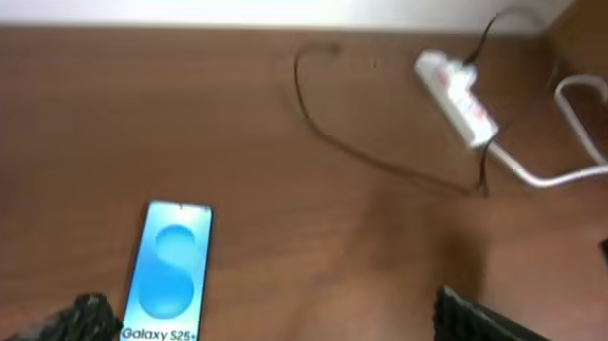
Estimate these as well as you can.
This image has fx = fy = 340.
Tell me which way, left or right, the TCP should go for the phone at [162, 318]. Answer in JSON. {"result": "left"}
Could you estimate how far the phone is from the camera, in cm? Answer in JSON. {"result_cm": 33.9}
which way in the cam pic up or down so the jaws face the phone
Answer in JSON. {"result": "down"}
